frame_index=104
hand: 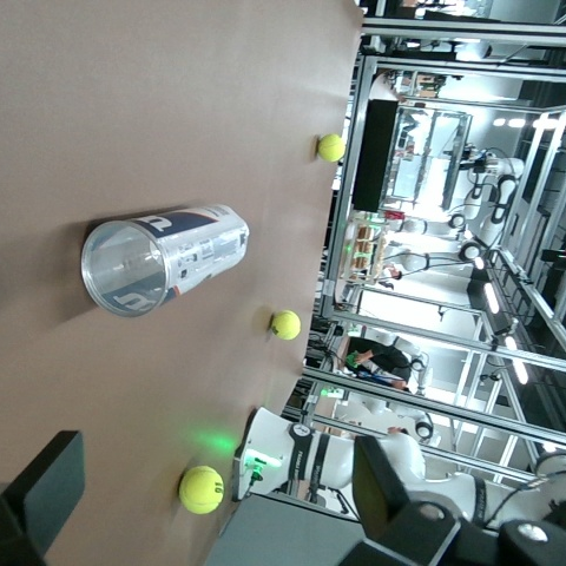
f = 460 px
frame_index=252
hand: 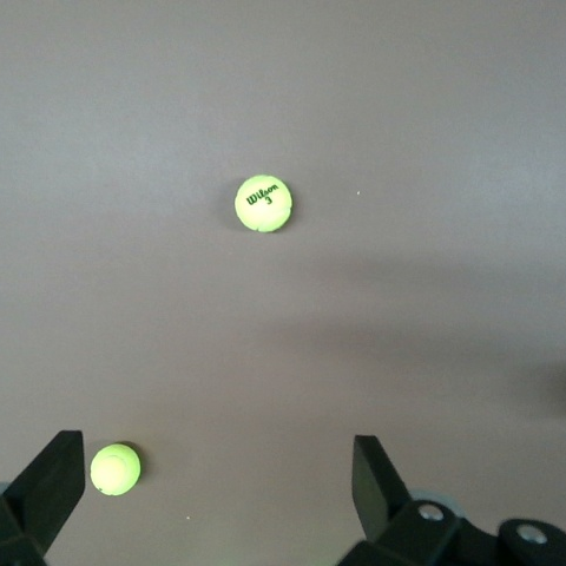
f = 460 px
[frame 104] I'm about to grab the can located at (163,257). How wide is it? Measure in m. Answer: 0.067 m wide.
